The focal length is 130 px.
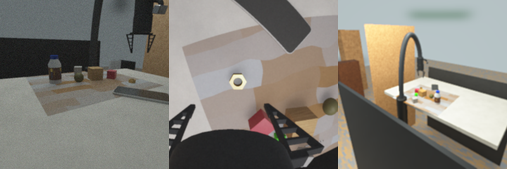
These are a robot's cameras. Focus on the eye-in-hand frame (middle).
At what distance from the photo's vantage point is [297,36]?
228 millimetres

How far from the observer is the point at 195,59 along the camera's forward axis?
0.219 meters

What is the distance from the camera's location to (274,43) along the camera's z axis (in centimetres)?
23.4

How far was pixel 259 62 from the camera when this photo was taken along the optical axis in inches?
9.44

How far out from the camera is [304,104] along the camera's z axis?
0.929ft

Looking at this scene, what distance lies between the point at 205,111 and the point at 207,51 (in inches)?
4.66

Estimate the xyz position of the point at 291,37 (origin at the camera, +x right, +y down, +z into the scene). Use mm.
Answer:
(70, -83, 227)

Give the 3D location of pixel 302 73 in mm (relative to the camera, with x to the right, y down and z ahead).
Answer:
(100, -22, 260)

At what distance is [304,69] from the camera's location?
0.849 feet

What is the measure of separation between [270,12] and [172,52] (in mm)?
189

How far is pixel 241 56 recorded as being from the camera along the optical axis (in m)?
0.232

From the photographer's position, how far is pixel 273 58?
242mm

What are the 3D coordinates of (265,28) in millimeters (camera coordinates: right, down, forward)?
(23, -94, 216)

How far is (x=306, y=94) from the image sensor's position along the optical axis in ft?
0.909
